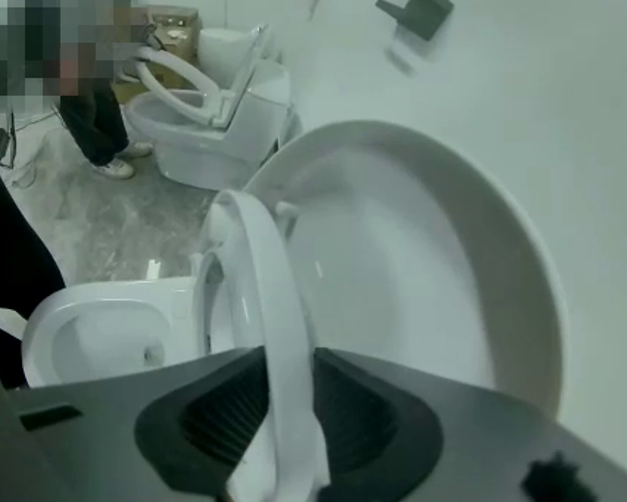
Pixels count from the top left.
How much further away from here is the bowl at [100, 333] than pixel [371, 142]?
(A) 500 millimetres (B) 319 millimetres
(B)
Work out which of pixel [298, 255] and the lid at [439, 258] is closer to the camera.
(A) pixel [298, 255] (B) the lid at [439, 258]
(B)
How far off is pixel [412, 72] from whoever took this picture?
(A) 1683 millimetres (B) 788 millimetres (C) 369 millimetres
(C)
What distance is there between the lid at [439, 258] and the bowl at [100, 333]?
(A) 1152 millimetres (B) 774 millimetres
(B)
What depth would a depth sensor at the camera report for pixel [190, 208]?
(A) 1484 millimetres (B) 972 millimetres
(B)
